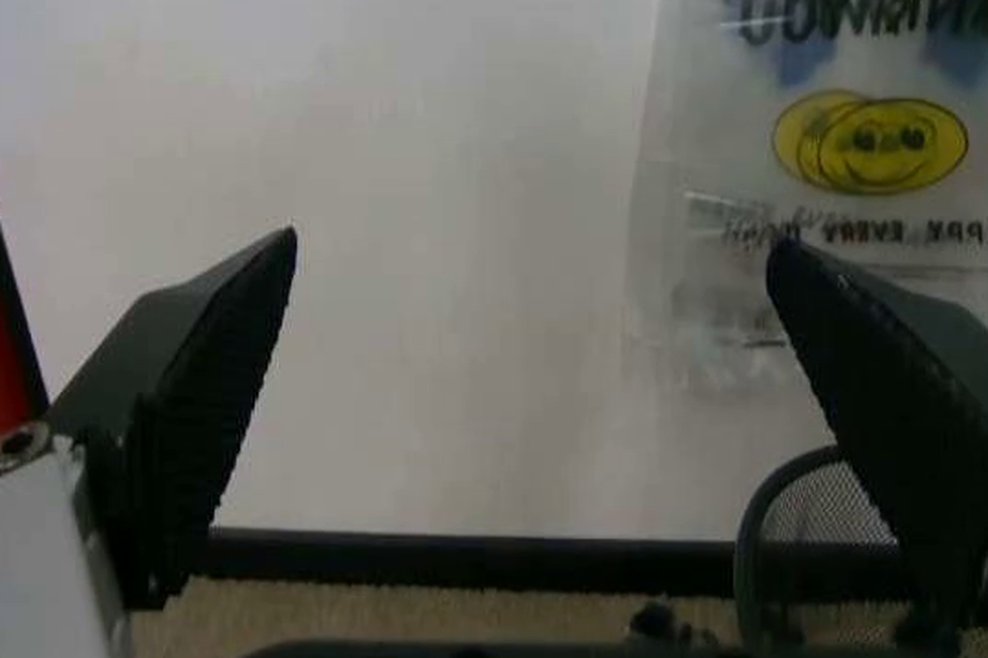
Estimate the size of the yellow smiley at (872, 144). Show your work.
True span ~ 15.2 cm
Edge pixels: (774, 133), (963, 155)
Span in pixels = sqrt((963 - 774)**2 + (155 - 133)**2) = 190 px
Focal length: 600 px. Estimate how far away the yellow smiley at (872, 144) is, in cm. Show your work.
Depth = focal length * true span / span in pixels = 600 * 15.2 / 190 = 48.0 cm
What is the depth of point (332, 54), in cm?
49.7
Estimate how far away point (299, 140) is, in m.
0.520
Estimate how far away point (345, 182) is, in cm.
52.8
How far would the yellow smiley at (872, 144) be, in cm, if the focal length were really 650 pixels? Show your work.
Depth = focal length * true span / span in pixels = 650 * 15.2 / 190 = 52.0 cm
